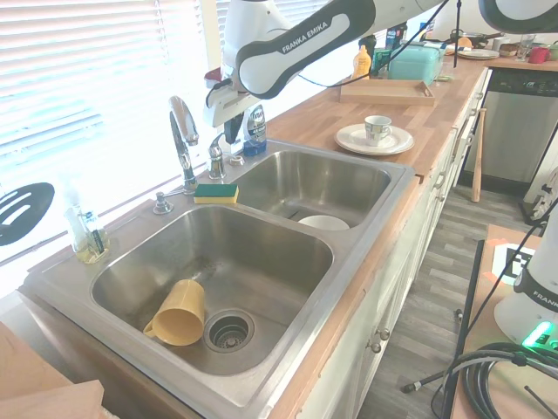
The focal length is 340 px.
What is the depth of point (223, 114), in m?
0.75
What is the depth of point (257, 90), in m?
0.61
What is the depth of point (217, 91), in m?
0.71
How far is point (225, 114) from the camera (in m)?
0.76
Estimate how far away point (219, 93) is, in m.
0.71
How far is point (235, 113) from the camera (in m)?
0.79
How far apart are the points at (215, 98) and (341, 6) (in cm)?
31.2
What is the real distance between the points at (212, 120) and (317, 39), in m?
0.29
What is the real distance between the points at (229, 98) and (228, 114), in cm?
4.4
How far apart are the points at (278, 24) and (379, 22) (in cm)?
20.3
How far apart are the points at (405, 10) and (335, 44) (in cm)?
11.1
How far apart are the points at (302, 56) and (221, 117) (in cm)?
26.2
